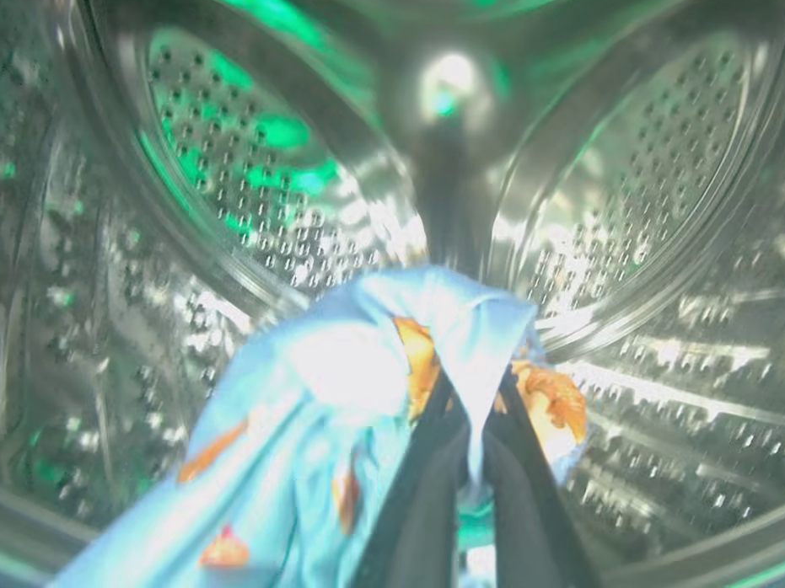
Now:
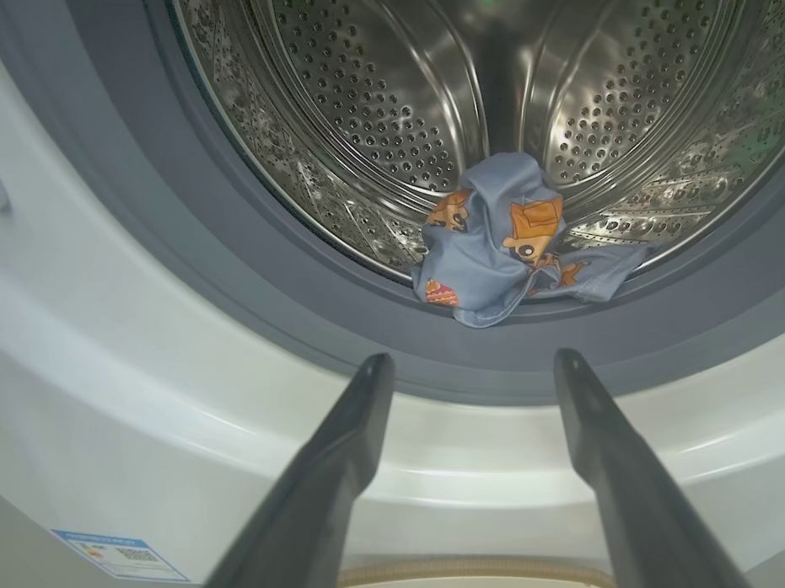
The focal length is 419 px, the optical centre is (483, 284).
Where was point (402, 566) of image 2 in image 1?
out of view
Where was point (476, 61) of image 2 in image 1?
[420, 186]
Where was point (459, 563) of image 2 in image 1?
out of view
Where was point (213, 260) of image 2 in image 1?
out of view
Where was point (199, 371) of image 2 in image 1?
out of view
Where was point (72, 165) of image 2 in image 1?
out of view
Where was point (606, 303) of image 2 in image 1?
out of view
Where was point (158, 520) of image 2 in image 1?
out of view
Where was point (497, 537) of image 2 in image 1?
out of view
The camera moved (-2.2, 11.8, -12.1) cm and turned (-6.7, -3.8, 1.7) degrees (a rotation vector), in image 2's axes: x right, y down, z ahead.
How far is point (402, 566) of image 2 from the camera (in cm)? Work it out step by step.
Same point in image 1: out of view, so can't triangulate
Depth by eye ~ 29.7 cm
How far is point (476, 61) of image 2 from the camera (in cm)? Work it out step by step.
Same point in image 1: (420, 186)
Lens distortion: small
With the camera's turn undone = (420, 186) rotated by (6.7, 3.8, -1.7) degrees = (443, 135)
Disparity in y = 135 - 61 = 74 px
Pixels from centre = 135 - 284 = -149 px
Depth = (focal length * move down - pixels from centre * move ahead) / disparity = (419 * 11.8 - (-149) * (-12.1)) / 74 = (4944.2 - 1802.9) / 74 = 3141.3 / 74 = 42.5 cm
